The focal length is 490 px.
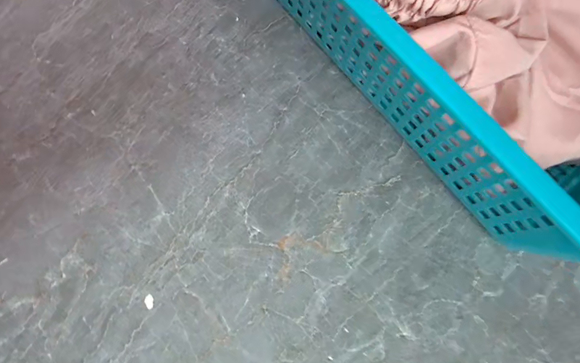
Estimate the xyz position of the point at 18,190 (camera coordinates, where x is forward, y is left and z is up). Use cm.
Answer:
(30.2, 18.4, -0.8)

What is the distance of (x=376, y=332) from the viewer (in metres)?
0.33

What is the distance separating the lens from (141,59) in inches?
13.73

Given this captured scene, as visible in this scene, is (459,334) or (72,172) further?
(459,334)

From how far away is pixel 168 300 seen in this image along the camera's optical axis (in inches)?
12.10

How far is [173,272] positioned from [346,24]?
0.595 ft

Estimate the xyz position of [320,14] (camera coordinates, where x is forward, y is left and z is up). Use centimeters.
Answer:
(33.7, -1.8, 10.6)

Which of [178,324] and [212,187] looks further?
[212,187]

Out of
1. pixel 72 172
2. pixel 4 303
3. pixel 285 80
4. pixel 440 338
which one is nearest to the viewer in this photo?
pixel 4 303

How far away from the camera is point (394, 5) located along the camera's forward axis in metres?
0.29

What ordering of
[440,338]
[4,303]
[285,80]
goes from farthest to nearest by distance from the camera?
[285,80]
[440,338]
[4,303]

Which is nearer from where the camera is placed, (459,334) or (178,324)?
(178,324)

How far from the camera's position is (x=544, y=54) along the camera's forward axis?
0.35m

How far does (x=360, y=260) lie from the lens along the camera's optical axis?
1.125ft

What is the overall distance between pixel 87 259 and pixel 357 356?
0.566 feet

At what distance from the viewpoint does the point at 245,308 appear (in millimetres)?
317

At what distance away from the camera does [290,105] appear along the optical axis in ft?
1.19

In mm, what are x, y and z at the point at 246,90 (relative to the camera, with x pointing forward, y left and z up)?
(360, 33, 63)

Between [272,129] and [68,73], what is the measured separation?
0.512 ft

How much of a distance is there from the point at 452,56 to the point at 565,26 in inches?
3.96

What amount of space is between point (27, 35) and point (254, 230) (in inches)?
8.70

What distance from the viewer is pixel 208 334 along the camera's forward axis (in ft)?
1.01

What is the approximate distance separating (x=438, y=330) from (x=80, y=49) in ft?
0.97
